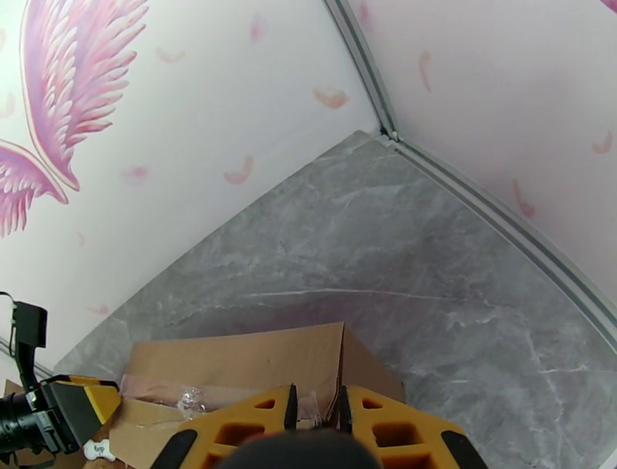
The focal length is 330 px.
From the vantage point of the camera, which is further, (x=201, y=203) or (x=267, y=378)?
(x=201, y=203)

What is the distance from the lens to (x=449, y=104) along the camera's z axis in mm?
428

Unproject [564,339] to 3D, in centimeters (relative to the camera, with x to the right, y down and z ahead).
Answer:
(26.0, 10.9, 24.8)

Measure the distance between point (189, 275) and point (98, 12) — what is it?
53.5cm

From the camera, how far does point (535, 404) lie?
225 mm

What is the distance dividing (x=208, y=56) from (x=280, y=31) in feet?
0.436

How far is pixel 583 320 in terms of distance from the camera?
0.806 ft

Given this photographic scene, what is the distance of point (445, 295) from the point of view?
35.4cm

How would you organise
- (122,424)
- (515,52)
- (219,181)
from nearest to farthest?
(122,424), (515,52), (219,181)

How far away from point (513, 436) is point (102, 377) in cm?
73.5

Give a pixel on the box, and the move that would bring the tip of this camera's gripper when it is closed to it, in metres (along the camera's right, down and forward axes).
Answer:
(247,362), offset (-0.049, 0.037, 0.114)

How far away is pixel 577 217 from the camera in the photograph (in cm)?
28.7

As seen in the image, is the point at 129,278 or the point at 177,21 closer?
the point at 177,21

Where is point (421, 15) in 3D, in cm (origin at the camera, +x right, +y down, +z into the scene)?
(13.8, -29.2, 33.8)

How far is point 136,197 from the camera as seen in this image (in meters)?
0.549

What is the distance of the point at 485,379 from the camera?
0.890 feet

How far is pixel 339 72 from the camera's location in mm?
567

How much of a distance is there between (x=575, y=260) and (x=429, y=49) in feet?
1.148
